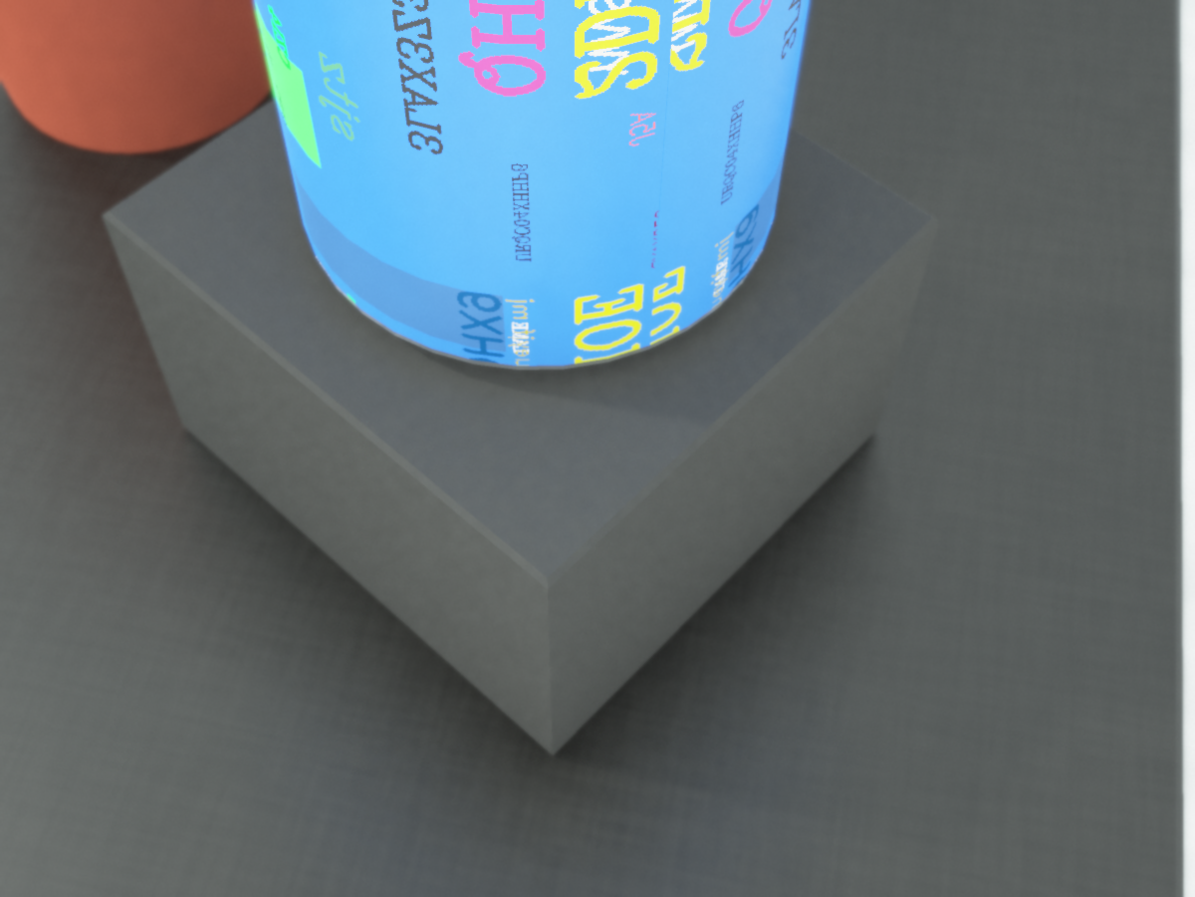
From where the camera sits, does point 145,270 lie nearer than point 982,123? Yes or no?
Yes
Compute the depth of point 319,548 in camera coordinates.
Close to 24.5 cm.
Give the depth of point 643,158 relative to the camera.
Roughly 16.5 cm.
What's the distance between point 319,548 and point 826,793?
8.9 cm
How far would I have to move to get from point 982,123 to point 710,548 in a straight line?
Straight line: 12.5 cm.
